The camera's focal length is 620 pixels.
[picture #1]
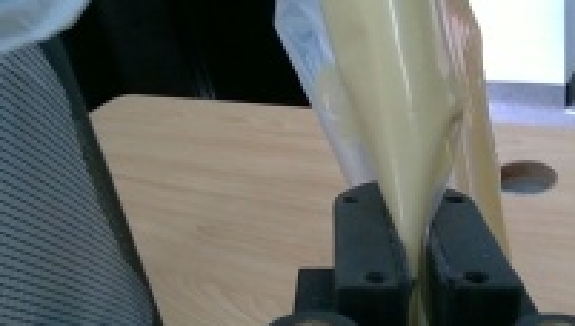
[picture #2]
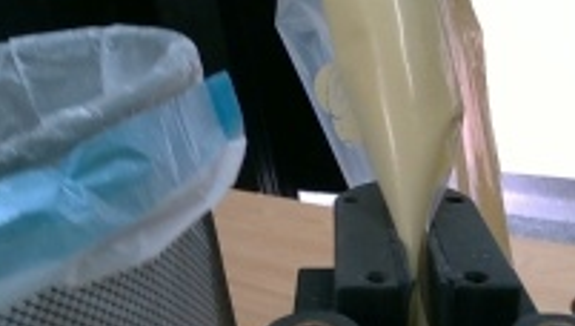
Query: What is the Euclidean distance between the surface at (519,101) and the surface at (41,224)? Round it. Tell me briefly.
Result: About 1.8 m apart.
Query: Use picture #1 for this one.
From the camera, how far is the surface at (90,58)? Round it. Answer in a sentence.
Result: That's 1.6 m.
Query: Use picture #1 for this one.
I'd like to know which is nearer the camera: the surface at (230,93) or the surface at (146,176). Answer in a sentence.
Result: The surface at (146,176) is closest.
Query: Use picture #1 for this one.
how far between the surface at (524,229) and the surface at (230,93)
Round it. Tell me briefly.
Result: Approximately 1.5 m.
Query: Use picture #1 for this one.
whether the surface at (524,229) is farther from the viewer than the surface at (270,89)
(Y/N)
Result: N
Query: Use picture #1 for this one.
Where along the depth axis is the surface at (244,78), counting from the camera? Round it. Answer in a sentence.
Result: The camera is 1.8 m from the surface at (244,78).
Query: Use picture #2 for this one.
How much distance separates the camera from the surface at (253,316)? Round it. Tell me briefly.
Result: About 0.6 m.
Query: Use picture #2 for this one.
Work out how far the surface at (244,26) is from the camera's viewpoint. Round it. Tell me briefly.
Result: 1.7 m.
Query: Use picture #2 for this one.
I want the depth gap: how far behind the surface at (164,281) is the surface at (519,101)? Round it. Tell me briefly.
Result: Just about 1.6 m.
